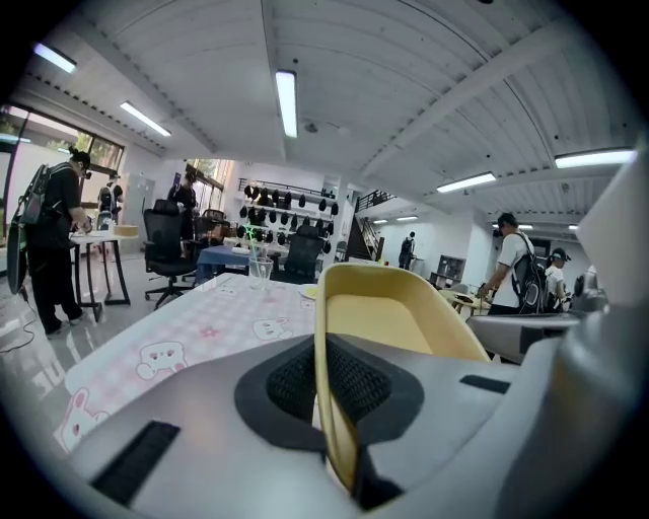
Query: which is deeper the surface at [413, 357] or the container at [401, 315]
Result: container at [401, 315]
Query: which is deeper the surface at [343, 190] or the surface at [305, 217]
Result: surface at [343, 190]
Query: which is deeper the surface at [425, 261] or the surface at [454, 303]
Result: surface at [425, 261]
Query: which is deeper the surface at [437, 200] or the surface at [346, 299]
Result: surface at [437, 200]
